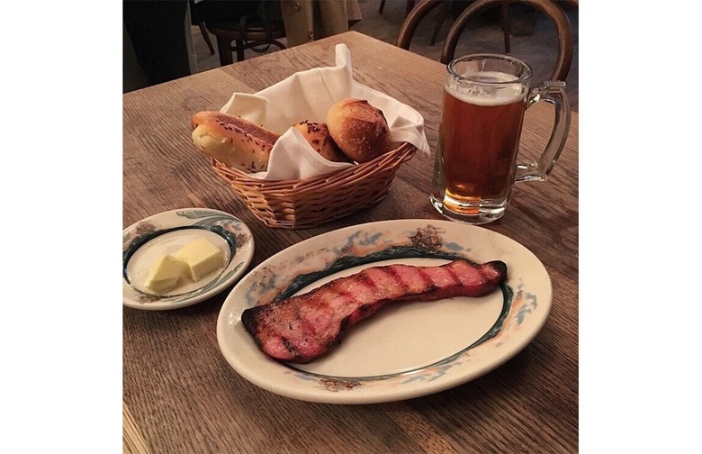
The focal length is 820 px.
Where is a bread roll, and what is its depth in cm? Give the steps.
Position in the image: (233, 140)
Edges: (191, 122), (269, 155)
Apparent size = sqrt((269 - 191)^2 + (155 - 122)^2) = 85 px
Actual size: about 7.9 cm
Distance = focal length * actual size / apparent size = 820 * 7.9 / 85 = 76.2 cm
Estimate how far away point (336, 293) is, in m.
0.669
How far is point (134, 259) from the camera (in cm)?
73.5
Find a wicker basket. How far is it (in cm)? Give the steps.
Position in the image: (316, 192)
Edges: (246, 201), (413, 154)
Apparent size = sqrt((413 - 246)^2 + (201 - 154)^2) = 173 px
Actual size: about 16.2 cm
Distance = focal length * actual size / apparent size = 820 * 16.2 / 173 = 76.8 cm
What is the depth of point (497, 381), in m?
0.622
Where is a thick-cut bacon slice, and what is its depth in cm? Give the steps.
Position in the image: (358, 303)
Edges: (252, 335), (504, 263)
Apparent size = sqrt((504 - 252)^2 + (335 - 263)^2) = 262 px
Actual size: about 21.1 cm
Distance = focal length * actual size / apparent size = 820 * 21.1 / 262 = 66.0 cm
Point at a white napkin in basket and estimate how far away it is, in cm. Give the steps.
Position in the image: (314, 109)
Edges: (222, 111), (418, 113)
Apparent size = sqrt((418 - 222)^2 + (113 - 111)^2) = 196 px
Actual size: about 20.4 cm
Distance = focal length * actual size / apparent size = 820 * 20.4 / 196 = 85.3 cm
